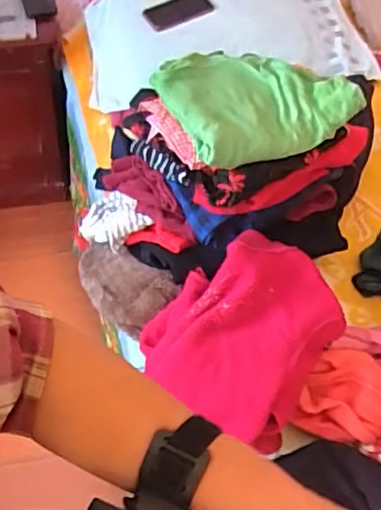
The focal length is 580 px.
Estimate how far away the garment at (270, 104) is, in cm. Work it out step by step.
Edges: (167, 110), (366, 99)
Real size ≈ 30.3 cm
Size in pixels = √((366 − 167)² + (110 − 99)²) = 199 px
Depth = focal length × real size ÷ size in pixels = 580 × 30.3 ÷ 199 = 88.3 cm
